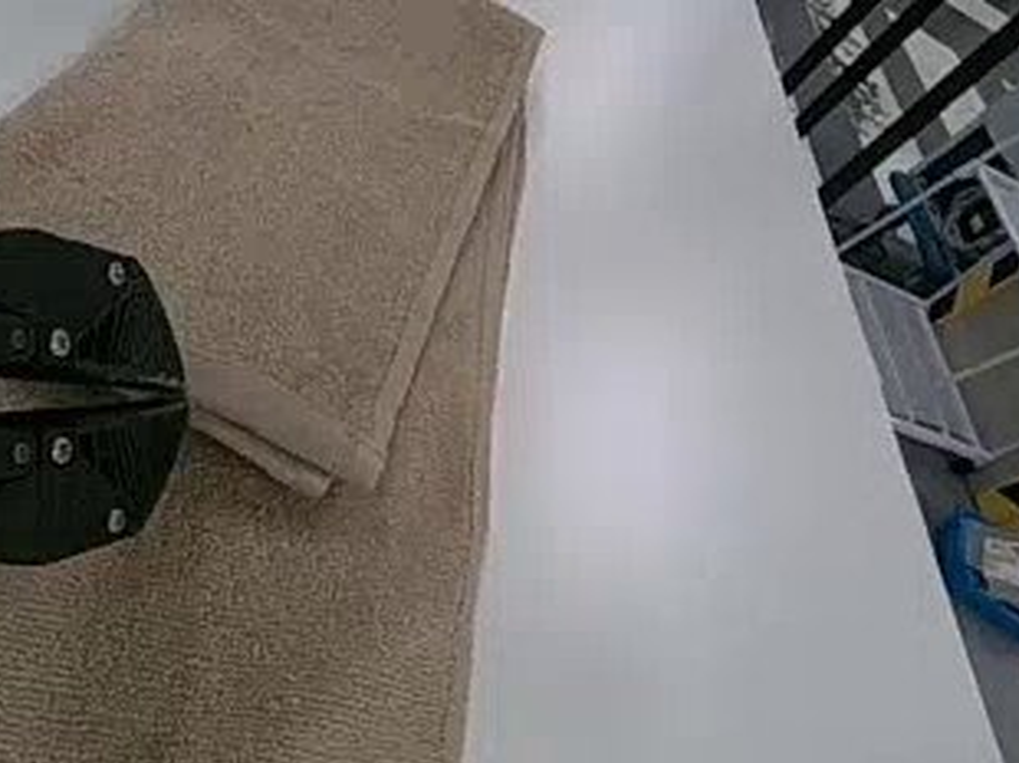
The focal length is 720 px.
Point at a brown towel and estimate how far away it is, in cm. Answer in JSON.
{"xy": [261, 143], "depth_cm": 29.3}
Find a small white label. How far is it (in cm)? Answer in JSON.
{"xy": [1017, 564], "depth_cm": 161.4}
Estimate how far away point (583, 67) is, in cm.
46.3
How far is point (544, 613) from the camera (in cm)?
25.0
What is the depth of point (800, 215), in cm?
47.7
